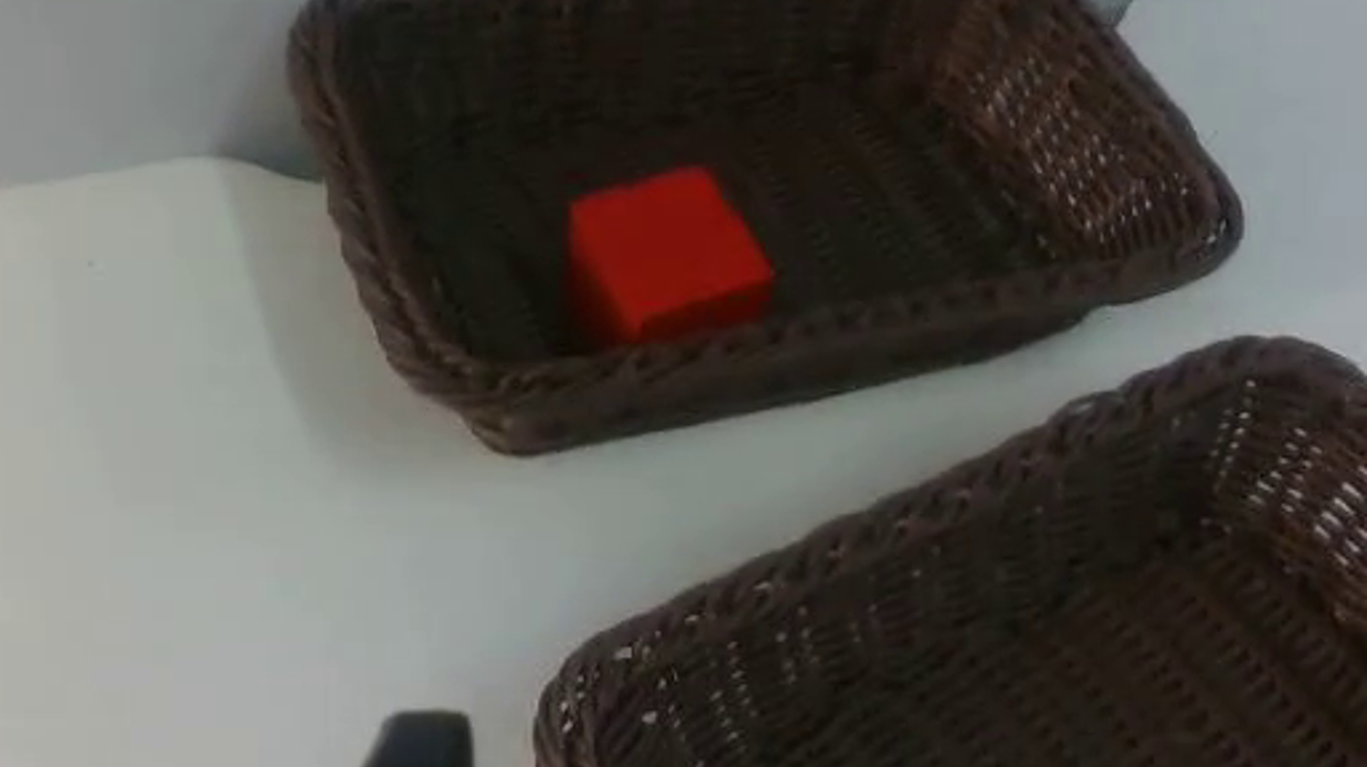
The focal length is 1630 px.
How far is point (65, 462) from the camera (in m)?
0.522
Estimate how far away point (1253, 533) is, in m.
0.524
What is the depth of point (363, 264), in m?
0.492
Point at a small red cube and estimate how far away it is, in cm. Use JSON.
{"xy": [664, 256], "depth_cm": 51.3}
